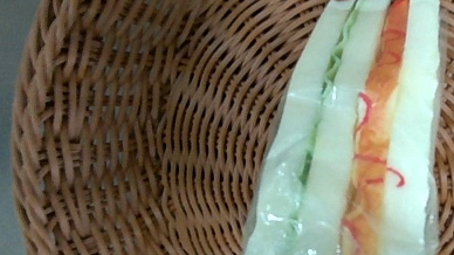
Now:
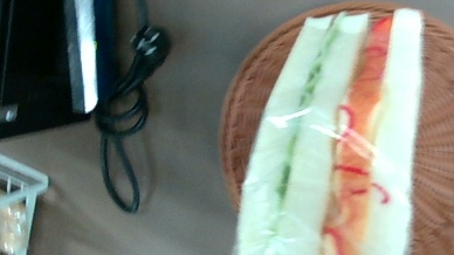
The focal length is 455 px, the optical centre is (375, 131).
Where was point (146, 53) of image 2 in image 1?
out of view
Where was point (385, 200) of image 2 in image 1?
moved
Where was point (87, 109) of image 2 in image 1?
out of view
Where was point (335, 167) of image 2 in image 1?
moved
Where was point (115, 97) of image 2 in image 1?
out of view
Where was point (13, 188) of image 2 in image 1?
out of view
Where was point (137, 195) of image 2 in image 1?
out of view
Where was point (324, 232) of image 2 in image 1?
moved
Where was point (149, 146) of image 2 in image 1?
out of view
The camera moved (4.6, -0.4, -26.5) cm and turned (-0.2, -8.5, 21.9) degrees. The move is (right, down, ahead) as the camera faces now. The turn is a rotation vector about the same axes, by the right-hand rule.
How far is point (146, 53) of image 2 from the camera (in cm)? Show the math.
In image 1: out of view, so can't triangulate
Depth by eye ≈ 49.5 cm
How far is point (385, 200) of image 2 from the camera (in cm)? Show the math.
In image 1: it moved, so can't triangulate
Depth by eye ≈ 13.4 cm
